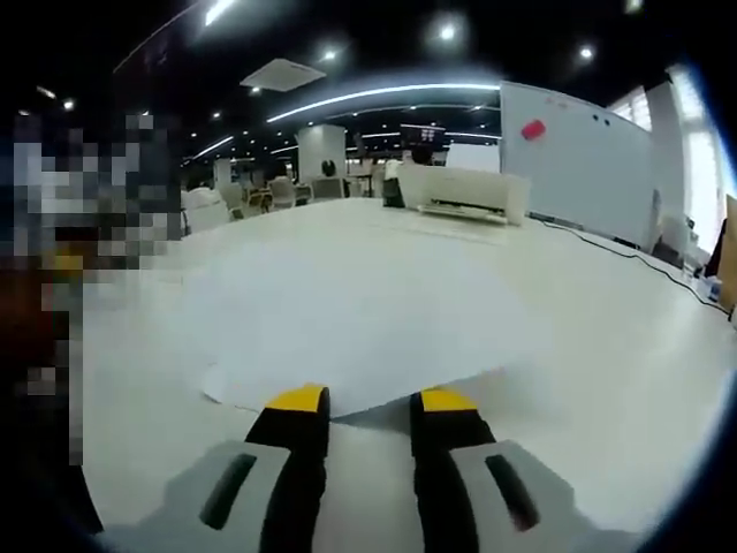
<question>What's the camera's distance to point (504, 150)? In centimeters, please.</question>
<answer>I'd say 77.6 cm.</answer>
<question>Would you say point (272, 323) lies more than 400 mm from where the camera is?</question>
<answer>no</answer>
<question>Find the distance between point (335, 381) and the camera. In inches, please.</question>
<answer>Roughly 5.0 in from the viewpoint.</answer>
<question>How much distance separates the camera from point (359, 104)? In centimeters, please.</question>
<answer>Estimated at 424.3 cm.</answer>
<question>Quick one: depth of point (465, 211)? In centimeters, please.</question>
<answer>Looks like 65.7 cm.</answer>
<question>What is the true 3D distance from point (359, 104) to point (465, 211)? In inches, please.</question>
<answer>Around 201.1 in, point to point.</answer>
